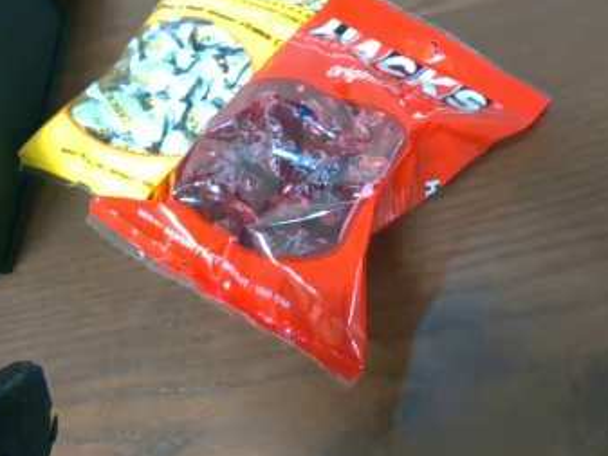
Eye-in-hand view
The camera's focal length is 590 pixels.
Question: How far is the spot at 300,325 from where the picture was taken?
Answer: From where the picture was taken, the spot at 300,325 is about 0.18 metres away.

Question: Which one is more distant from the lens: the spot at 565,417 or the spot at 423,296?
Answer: Looking at the spot at 565,417 and the spot at 423,296, the one further back is the spot at 423,296.

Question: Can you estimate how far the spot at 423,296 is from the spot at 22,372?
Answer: The spot at 22,372 and the spot at 423,296 are 0.14 metres apart.

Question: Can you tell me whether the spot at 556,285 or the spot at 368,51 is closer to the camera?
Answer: Of the spot at 556,285 and the spot at 368,51, the shallower in depth is the spot at 556,285.

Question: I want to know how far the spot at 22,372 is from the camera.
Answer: The spot at 22,372 has a depth from the camera of 0.09 metres.

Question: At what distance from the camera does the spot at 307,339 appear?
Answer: The spot at 307,339 sits 0.19 metres from the camera.

